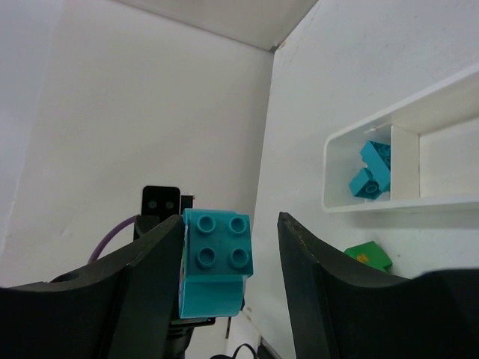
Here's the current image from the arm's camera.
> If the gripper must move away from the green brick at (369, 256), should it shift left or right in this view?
left
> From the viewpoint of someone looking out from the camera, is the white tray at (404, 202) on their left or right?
right
